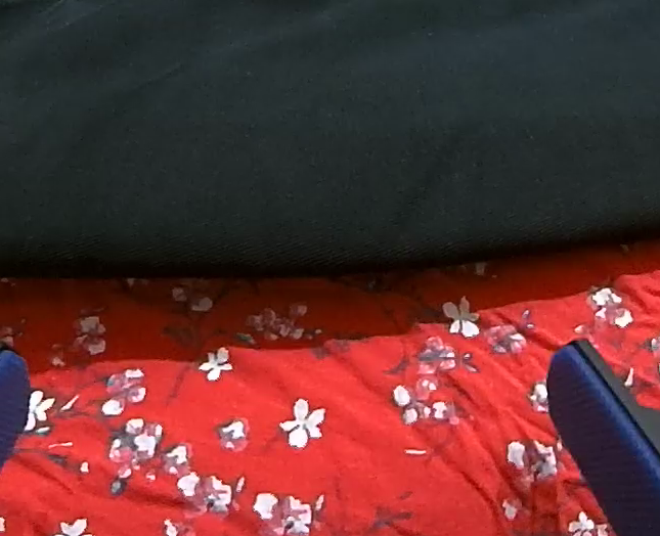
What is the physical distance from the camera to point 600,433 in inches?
3.76

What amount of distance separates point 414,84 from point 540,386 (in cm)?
10.2

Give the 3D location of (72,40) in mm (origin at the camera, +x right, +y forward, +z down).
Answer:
(-99, 217, -86)

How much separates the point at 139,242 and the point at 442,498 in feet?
0.309

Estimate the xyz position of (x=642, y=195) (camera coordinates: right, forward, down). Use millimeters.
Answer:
(87, 159, -17)

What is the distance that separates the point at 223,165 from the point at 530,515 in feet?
0.385

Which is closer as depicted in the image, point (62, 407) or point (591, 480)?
point (591, 480)

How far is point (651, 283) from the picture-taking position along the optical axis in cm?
15.0

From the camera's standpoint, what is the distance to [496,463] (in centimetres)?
12.9

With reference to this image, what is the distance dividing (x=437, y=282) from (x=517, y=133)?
5.3 centimetres

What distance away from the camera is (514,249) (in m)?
0.156

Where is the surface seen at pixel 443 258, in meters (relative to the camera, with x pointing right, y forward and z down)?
(0.028, 0.155, -0.002)

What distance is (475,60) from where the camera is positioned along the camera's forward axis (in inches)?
7.93

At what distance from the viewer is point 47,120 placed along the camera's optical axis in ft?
0.594

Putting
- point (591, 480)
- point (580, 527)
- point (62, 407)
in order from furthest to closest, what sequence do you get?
point (62, 407)
point (580, 527)
point (591, 480)

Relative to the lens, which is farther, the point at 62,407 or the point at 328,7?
the point at 328,7

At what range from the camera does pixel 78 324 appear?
0.520 feet

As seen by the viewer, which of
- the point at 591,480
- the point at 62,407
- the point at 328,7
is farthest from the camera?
the point at 328,7

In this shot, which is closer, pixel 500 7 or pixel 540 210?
pixel 540 210

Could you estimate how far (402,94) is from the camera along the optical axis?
18.7 centimetres

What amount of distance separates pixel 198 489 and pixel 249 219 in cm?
6.7

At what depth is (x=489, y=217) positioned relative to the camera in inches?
6.19

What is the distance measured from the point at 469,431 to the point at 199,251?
0.253 feet
